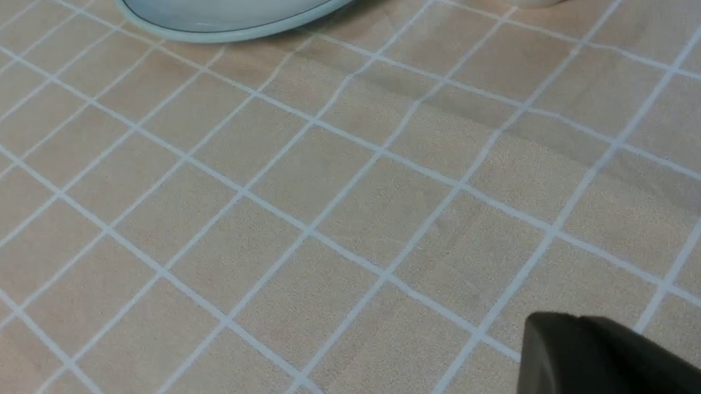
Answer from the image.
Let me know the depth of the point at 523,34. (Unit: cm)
It's 31.7 cm away.

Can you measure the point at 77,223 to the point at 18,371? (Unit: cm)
Best guess: 7.0 cm.

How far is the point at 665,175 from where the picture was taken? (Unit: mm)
Maybe 253 mm.

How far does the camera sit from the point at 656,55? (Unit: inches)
Estimated at 11.5 in.

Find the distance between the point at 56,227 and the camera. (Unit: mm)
About 298 mm.

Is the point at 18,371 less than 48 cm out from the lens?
yes

